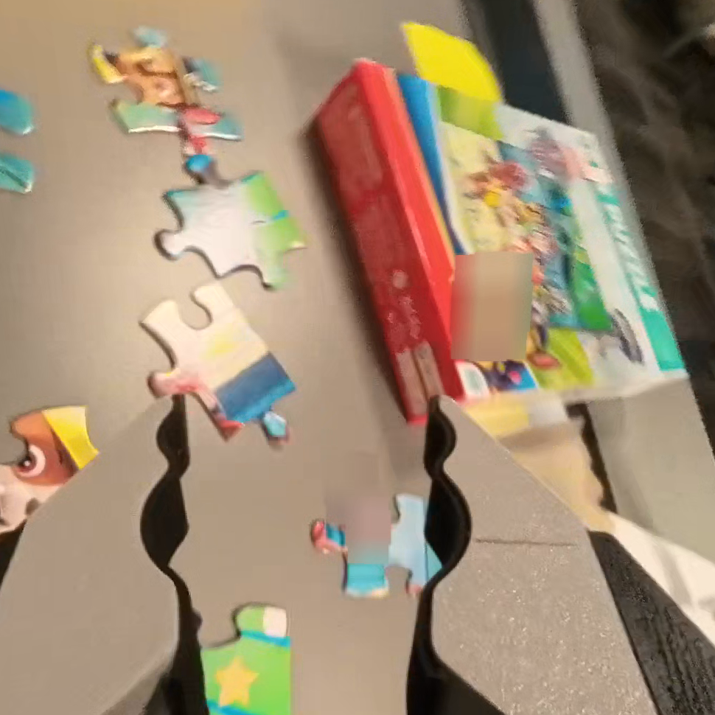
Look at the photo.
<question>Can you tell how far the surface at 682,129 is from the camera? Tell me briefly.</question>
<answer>About 319.4 cm from the camera.</answer>
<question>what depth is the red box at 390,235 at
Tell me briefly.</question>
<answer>Estimated at 30.4 cm.</answer>
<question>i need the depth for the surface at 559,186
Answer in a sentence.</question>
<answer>The camera is 40.0 cm from the surface at 559,186.</answer>
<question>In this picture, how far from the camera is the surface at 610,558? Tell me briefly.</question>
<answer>About 8.7 cm.</answer>
